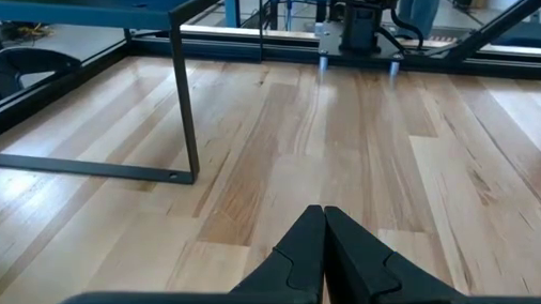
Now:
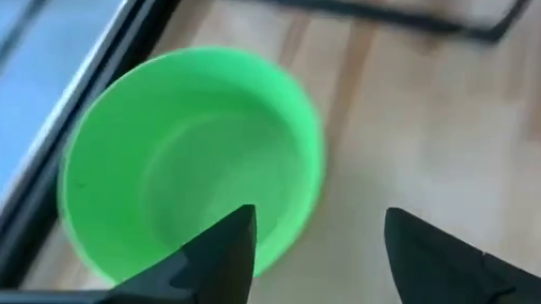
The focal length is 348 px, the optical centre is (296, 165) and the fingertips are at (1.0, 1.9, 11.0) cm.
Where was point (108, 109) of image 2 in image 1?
out of view
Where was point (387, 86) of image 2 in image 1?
[99, 214]
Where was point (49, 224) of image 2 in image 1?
out of view
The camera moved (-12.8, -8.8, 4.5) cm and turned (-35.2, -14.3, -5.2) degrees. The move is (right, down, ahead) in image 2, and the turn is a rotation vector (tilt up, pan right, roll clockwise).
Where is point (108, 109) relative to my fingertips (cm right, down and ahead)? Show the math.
Same point in image 1: out of view, so can't triangulate
Depth ≈ 16.5 cm
Right of the camera = (x - centre x) * depth / focal length = (108 - 296) * 16.5 / 348 = -8.9 cm
Down from the camera = (y - centre y) * depth / focal length = (109 - 165) * 16.5 / 348 = -2.7 cm
From the fingertips = (right, down, depth) - fingertips = (-8.9, -2.7, 16.5) - (1.0, 1.9, 11.0) = (-9.9, -4.6, 5.5) cm
Between the fingers? no
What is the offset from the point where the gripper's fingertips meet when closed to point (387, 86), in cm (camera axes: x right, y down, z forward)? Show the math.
Same point in image 1: (99, 214)
Lens distortion: small
Without the rotation = (99, 214) rotated by (35.2, 14.3, 5.2) degrees = (194, -23)
Shift in x = 194 - 387 = -193 px
Pixels from centre = 194 - 296 = -102 px
Depth = (focal length * move right - pixels from centre * move ahead) / shift = (348 * (-12.8) - (-102) * 4.5) / (-193) = (-4454.4 - (-459)) / (-193) = -3995.4 / (-193) = 20.7 cm
Right of the camera = (x - centre x) * depth / focal length = (387 - 296) * 20.7 / 348 = 5.4 cm
Down from the camera = (y - centre y) * depth / focal length = (86 - 165) * 20.7 / 348 = -4.7 cm
From the fingertips = (right, down, depth) - fingertips = (5.4, -4.7, 20.7) - (1.0, 1.9, 11.0) = (4.4, -6.6, 9.7) cm
Between the fingers? no
